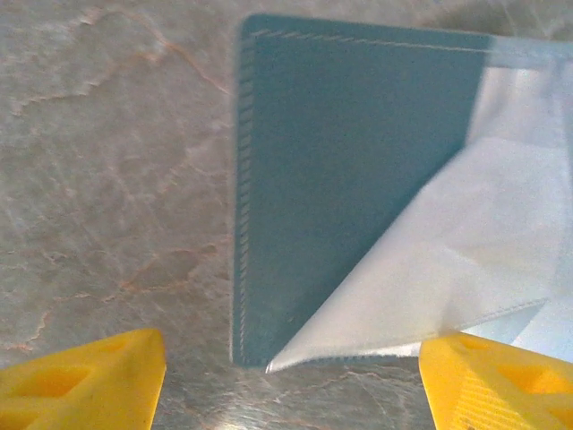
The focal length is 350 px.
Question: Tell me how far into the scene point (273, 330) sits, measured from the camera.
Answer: 5.9 inches

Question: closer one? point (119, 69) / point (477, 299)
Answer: point (477, 299)

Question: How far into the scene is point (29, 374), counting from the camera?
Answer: 2.7 inches

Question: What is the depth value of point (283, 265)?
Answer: 5.2 inches

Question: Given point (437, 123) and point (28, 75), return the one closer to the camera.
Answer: point (437, 123)

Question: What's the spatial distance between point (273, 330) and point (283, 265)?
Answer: 1.4 inches

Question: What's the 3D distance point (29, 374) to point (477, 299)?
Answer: 4.5 inches

